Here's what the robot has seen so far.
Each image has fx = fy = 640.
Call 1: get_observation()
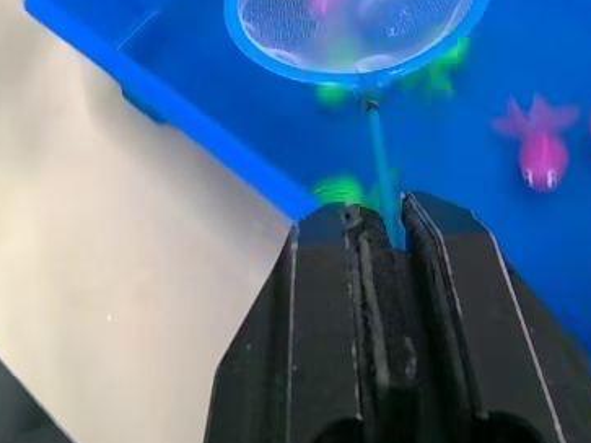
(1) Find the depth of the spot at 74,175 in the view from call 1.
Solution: 353 millimetres
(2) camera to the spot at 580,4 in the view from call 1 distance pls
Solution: 256 millimetres
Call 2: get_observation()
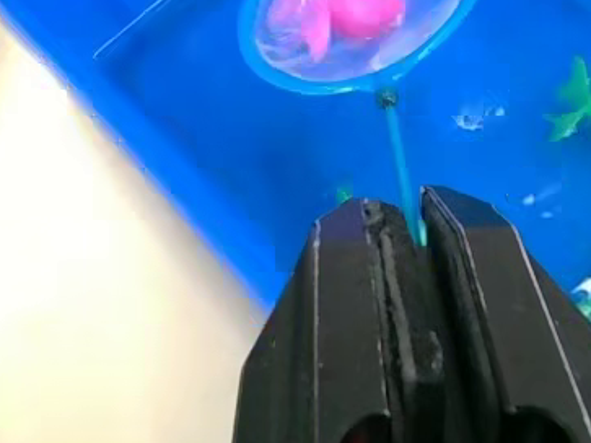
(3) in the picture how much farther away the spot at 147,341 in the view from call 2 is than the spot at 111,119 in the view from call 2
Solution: 45 millimetres
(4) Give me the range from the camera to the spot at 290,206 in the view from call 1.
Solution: 193 millimetres
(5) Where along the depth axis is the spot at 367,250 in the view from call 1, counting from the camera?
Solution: 74 millimetres
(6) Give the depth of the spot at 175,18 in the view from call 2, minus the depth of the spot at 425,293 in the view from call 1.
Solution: 245 millimetres
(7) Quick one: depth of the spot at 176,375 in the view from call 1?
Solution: 286 millimetres
